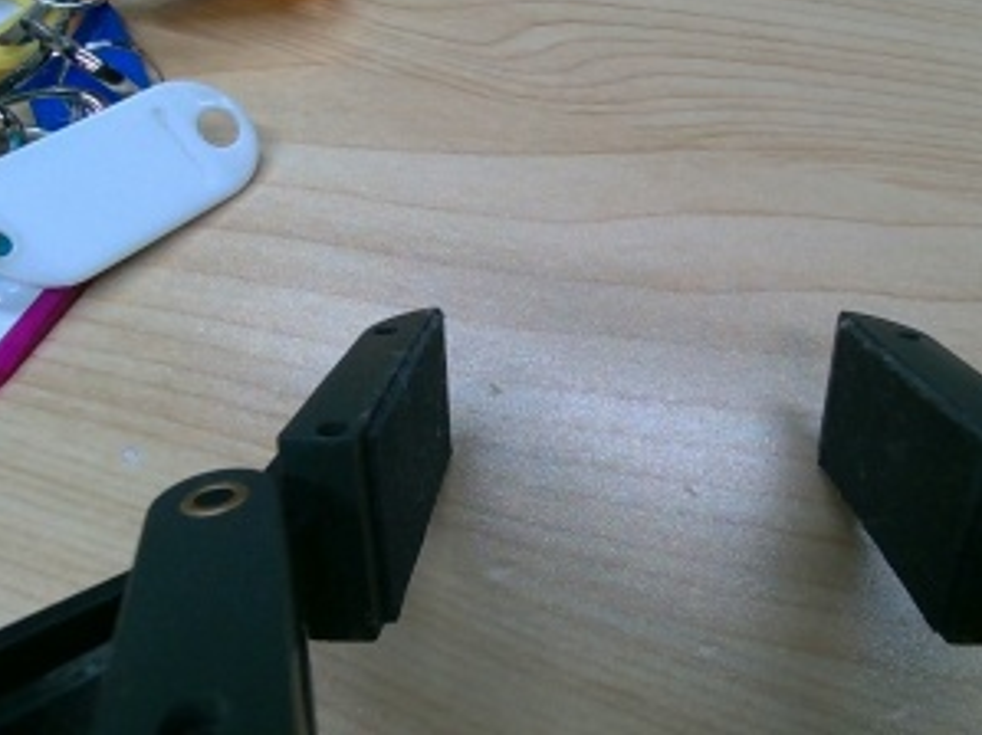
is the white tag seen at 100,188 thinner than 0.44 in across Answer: No
